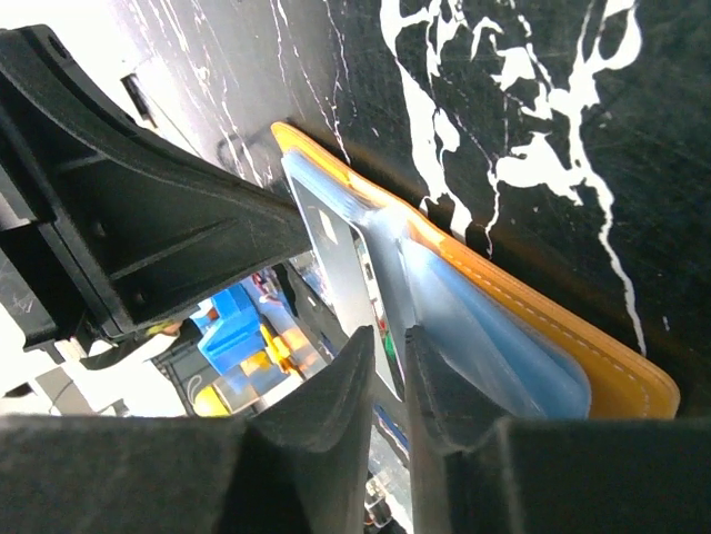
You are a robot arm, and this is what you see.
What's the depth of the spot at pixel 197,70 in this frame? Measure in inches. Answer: About 10.4 in
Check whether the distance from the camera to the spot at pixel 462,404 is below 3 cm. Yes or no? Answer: No
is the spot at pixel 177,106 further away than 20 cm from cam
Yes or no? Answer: Yes
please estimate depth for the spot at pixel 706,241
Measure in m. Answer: About 0.059 m
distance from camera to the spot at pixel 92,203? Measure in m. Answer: About 0.168 m
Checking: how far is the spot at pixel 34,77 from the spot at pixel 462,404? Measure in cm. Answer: About 14.9 cm
